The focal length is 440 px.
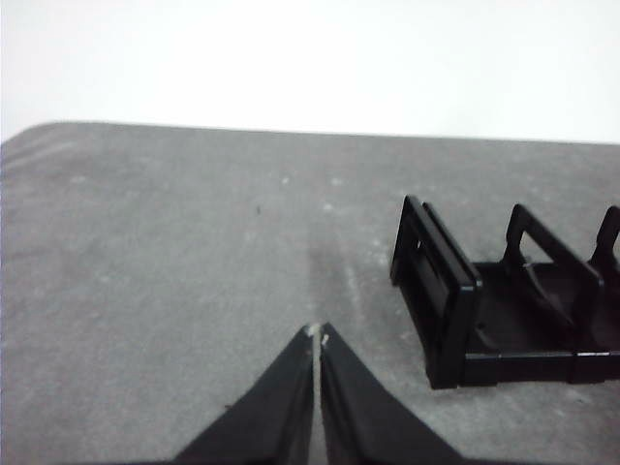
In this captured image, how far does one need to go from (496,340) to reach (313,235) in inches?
7.62

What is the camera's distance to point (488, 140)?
0.738 metres

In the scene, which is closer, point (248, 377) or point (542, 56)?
point (248, 377)

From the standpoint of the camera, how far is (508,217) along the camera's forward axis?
49.5cm

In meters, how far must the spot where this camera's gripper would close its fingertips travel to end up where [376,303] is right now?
0.232

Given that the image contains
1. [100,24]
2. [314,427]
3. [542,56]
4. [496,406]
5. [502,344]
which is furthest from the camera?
[542,56]

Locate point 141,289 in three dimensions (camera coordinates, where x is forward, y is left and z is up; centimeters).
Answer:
(34.7, 13.8, -4.4)

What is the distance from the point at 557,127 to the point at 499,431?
62.7 cm

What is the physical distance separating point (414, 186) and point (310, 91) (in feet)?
0.800

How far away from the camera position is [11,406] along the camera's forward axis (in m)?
0.248

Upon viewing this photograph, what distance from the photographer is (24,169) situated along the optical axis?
0.531 metres

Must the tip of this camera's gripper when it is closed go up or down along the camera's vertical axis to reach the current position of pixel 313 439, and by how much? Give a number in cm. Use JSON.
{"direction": "down", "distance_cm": 8.3}

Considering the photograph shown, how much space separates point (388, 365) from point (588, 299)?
0.128 m

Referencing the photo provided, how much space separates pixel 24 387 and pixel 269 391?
24.6cm

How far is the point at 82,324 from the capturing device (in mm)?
309

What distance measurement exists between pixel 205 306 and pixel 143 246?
108mm

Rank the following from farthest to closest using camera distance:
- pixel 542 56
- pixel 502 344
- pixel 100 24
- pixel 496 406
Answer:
pixel 542 56
pixel 100 24
pixel 502 344
pixel 496 406

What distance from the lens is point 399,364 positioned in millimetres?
294

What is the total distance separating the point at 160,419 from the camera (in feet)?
0.810

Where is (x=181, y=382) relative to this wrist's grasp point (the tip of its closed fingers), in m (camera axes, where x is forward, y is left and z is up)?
(0.148, 0.084, -0.062)

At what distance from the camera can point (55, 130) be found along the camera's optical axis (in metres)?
0.659

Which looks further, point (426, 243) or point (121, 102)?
point (121, 102)

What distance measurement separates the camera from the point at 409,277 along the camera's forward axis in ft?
1.128

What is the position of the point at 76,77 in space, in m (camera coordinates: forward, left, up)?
(0.659, 0.360, 0.232)

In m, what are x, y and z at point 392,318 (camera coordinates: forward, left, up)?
(0.335, -0.057, -0.065)

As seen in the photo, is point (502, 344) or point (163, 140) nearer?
point (502, 344)

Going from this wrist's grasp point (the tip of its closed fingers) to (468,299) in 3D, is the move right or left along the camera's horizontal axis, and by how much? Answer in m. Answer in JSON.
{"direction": "right", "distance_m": 0.083}
